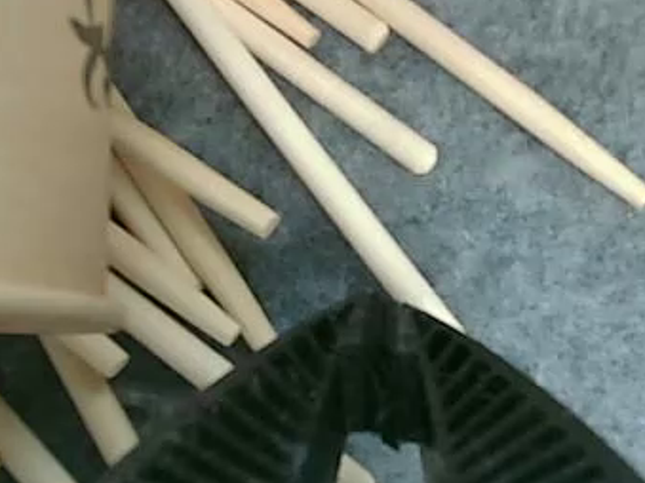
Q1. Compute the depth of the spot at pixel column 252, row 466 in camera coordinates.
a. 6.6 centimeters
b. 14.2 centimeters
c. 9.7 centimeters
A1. c.

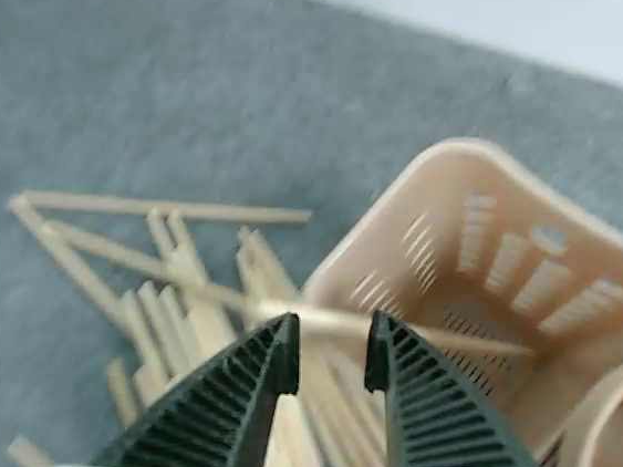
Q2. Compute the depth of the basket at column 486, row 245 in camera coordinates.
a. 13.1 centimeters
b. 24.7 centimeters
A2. b.

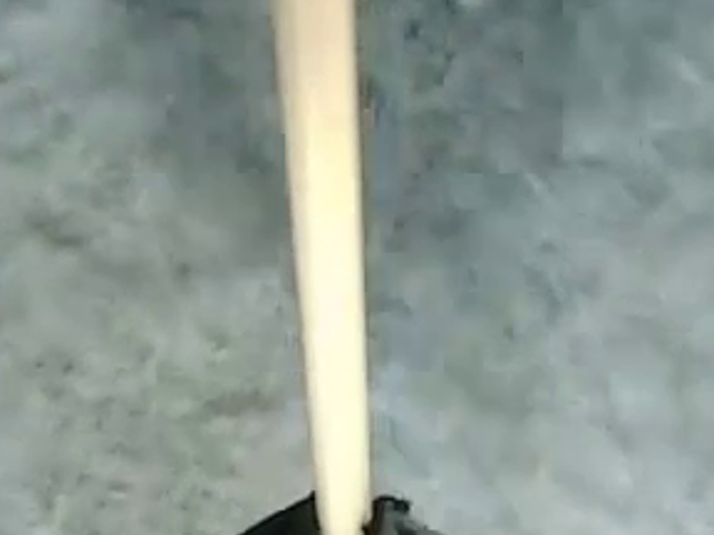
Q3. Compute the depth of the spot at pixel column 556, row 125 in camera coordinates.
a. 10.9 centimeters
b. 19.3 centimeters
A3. a.

